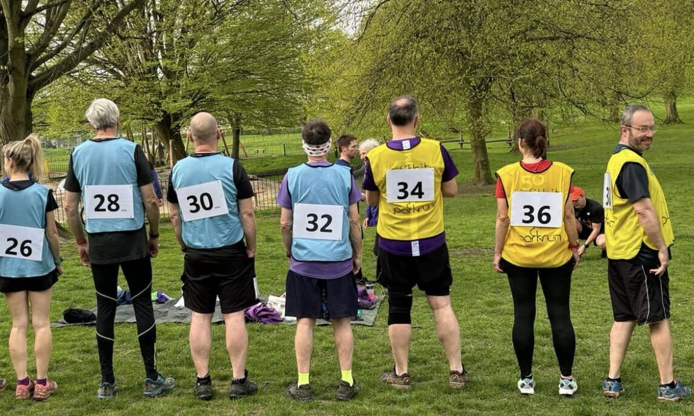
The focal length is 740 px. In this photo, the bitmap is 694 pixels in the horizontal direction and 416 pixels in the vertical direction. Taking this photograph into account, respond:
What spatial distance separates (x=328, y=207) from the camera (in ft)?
16.7

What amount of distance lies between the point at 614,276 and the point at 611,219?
1.29 feet

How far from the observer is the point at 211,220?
5146 mm

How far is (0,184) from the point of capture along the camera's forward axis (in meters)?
5.37

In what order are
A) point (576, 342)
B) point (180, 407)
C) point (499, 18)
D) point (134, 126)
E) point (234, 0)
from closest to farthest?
point (180, 407) → point (576, 342) → point (499, 18) → point (234, 0) → point (134, 126)

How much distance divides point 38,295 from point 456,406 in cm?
312

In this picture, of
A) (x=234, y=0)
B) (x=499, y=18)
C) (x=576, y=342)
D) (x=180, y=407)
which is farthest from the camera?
(x=234, y=0)

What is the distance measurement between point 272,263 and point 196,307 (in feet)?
21.4

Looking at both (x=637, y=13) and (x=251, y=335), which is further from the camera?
(x=637, y=13)

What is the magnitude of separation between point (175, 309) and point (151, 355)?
2832mm

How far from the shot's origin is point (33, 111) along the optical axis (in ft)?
90.9

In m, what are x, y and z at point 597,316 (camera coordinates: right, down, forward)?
(2.55, 1.11, 7.69)

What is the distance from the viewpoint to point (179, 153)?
94.0ft

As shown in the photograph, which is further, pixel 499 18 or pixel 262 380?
pixel 499 18

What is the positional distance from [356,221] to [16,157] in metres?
2.52

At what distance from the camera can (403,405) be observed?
17.1ft

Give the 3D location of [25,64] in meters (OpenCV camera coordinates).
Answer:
(-5.87, -2.62, 13.23)

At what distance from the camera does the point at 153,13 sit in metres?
23.6

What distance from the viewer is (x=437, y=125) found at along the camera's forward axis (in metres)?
22.3

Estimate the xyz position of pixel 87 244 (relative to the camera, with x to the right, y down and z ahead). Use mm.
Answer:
(-1877, 263, 5262)

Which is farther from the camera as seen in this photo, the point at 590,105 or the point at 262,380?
the point at 590,105

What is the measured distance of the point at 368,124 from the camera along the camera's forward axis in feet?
72.2

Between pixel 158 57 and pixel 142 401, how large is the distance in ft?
66.2
